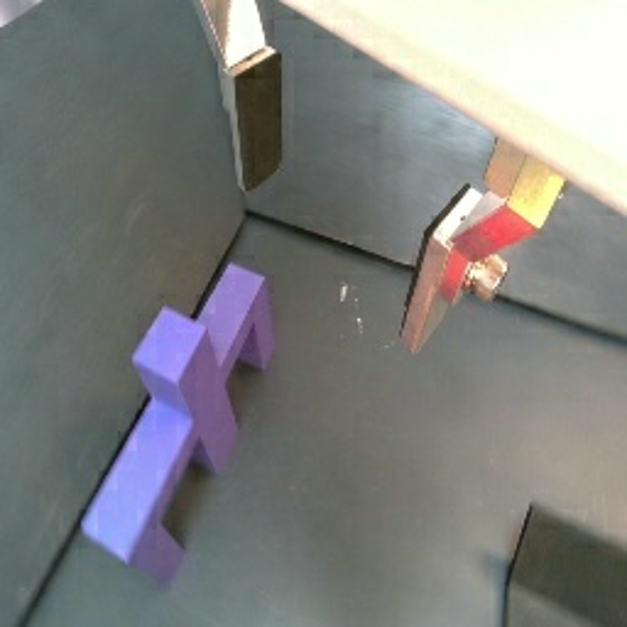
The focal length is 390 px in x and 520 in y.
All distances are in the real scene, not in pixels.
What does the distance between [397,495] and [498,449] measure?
80 mm

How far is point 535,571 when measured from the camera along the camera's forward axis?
227 mm

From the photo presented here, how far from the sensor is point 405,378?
311 mm

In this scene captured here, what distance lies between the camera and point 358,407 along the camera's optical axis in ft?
0.987

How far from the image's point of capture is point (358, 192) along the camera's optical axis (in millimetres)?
367

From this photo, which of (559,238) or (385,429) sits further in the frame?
(559,238)

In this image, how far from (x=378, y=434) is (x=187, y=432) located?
0.141 metres

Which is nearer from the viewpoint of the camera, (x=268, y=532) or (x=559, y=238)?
(x=268, y=532)

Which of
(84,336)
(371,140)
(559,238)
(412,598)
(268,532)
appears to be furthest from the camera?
(371,140)

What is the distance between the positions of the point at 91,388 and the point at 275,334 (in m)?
0.146

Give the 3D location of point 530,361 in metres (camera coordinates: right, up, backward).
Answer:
(0.184, -0.028, -0.312)

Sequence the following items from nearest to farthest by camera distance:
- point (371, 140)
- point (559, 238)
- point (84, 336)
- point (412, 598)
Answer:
point (412, 598) < point (84, 336) < point (559, 238) < point (371, 140)

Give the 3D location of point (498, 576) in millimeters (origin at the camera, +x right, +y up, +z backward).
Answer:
(122, -124, -241)

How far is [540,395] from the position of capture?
0.297 m

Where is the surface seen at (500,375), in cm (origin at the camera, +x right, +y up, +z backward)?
(15.7, -3.6, -30.7)

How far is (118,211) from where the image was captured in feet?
1.025

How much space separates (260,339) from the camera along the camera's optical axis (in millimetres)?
299

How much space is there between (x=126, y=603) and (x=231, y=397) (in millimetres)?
124

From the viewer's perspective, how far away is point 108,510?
0.206 meters

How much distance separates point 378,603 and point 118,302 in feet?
0.816

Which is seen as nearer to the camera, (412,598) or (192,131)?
(412,598)

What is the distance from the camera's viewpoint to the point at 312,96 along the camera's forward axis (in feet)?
1.230

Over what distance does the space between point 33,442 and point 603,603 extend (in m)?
0.357
